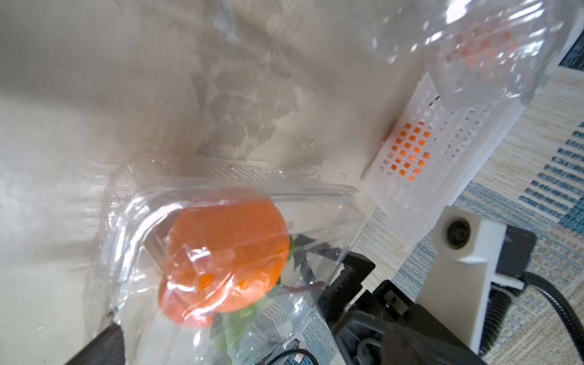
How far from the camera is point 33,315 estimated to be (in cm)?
12.8

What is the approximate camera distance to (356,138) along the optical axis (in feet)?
1.06

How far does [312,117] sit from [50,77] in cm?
18.0

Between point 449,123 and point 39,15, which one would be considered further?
point 449,123

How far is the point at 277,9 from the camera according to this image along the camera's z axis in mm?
148

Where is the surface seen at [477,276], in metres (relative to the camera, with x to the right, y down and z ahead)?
(0.121, 0.059, 0.194)

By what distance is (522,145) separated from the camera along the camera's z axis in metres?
0.53

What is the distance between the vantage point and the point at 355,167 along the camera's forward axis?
1.239 ft

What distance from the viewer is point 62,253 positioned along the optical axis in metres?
0.12

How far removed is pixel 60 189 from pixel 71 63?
0.06 m

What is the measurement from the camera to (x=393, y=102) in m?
0.35

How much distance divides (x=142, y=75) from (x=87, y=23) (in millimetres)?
27

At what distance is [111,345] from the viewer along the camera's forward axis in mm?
74

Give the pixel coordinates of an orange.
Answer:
[226,258]

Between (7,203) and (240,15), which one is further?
(240,15)

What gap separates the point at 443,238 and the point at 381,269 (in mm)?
495

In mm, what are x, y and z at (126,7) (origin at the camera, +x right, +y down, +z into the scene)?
(-64, -64, 95)

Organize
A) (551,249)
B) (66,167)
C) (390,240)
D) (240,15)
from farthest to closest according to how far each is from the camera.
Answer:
(390,240), (551,249), (240,15), (66,167)
